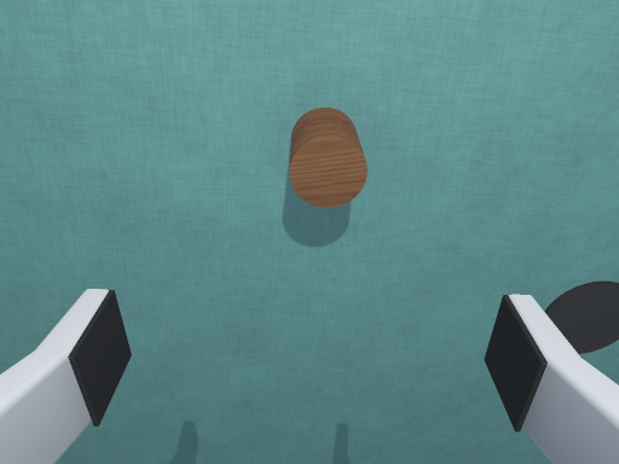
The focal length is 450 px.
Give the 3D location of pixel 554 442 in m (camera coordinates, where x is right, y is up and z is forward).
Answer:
(0.050, -0.043, 0.091)

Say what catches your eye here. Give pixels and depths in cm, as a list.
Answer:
- cylinder [327,158]: 27.8 cm
- coaster [588,315]: 42.6 cm

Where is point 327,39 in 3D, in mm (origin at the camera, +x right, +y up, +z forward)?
(12, 128, 297)

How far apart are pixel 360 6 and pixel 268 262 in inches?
8.36

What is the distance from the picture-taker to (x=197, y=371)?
0.463 m

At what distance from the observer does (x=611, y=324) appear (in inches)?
17.01

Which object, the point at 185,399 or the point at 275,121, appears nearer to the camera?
the point at 275,121

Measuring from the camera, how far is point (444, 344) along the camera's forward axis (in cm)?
44.8

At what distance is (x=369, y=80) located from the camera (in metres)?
0.312

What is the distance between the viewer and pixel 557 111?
1.068 feet

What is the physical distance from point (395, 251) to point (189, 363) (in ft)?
0.784

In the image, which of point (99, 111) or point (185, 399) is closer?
point (99, 111)

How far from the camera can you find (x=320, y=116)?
303 mm

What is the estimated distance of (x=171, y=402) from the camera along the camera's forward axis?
488 millimetres

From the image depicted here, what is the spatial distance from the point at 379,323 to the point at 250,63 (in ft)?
0.860

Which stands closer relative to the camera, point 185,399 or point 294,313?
point 294,313

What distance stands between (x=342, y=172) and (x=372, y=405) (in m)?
0.317

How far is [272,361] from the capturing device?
45.7 centimetres
